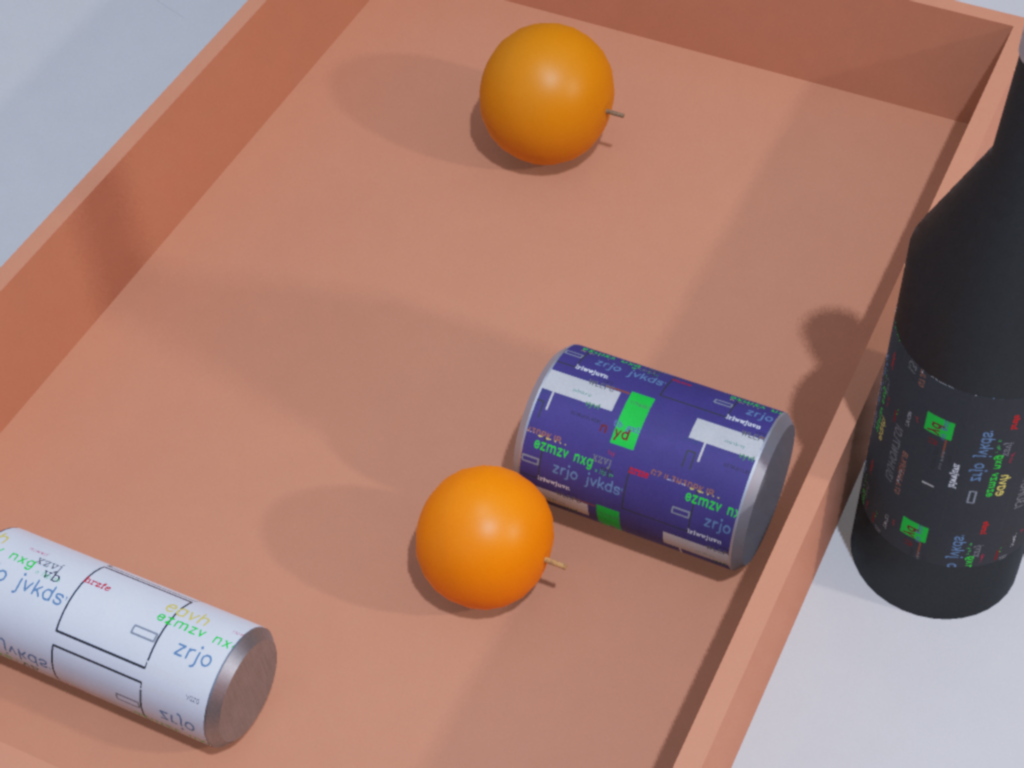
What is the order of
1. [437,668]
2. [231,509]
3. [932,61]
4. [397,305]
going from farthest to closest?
[932,61], [397,305], [231,509], [437,668]

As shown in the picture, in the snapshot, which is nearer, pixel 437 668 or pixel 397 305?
pixel 437 668

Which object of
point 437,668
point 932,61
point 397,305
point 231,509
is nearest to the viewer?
point 437,668

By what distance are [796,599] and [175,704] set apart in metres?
0.267

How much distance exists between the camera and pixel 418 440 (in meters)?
0.850

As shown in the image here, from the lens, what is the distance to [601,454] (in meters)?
0.762

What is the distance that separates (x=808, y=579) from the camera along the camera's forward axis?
2.546ft

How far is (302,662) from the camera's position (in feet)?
2.522

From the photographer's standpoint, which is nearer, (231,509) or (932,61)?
(231,509)

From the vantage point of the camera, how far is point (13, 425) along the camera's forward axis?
864 millimetres

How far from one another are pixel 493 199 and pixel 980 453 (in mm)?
358

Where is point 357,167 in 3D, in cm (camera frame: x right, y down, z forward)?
(-8.7, -12.1, 98.2)

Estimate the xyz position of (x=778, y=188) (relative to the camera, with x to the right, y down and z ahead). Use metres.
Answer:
(0.146, -0.107, 0.961)

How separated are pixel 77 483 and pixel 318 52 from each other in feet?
1.091

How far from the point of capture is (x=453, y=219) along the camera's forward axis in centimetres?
95.2

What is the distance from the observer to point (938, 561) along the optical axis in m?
0.747

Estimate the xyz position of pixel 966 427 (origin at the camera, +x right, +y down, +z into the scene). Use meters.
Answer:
(0.177, 0.017, 0.681)

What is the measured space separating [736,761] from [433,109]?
44.5 cm

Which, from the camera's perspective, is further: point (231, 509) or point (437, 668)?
point (231, 509)

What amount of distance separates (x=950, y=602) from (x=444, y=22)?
0.494 m

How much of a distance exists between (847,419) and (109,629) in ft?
1.066

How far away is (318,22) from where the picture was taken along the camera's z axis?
1.031 m

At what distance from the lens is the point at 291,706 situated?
0.754 meters
